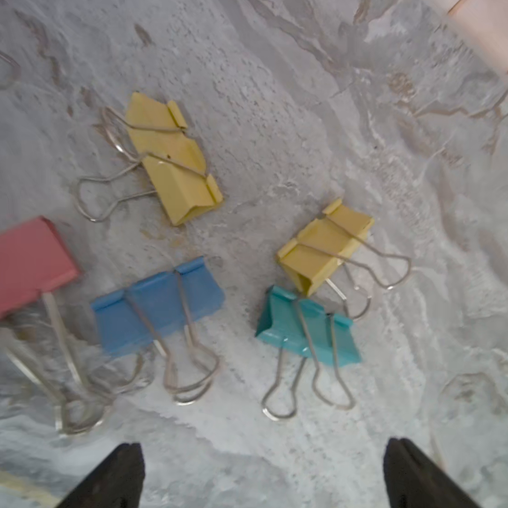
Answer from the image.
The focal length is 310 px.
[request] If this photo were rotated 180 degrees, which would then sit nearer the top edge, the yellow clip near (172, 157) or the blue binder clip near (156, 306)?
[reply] the blue binder clip
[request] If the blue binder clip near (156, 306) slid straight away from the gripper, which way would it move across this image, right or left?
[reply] left
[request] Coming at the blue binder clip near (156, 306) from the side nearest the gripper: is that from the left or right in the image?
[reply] right
